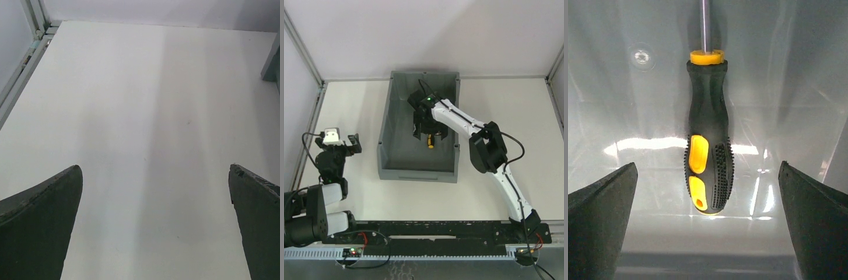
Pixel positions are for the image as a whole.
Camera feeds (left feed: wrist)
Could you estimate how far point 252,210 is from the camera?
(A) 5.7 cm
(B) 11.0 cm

(B) 11.0 cm

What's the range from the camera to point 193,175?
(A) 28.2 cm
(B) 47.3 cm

(A) 28.2 cm

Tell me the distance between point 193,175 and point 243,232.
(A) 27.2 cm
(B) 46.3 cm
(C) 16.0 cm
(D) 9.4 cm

(C) 16.0 cm

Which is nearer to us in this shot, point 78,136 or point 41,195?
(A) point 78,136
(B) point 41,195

(B) point 41,195

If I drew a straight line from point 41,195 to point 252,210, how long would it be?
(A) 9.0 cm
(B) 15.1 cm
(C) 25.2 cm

(A) 9.0 cm

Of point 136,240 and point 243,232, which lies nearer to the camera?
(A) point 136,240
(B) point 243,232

(B) point 243,232

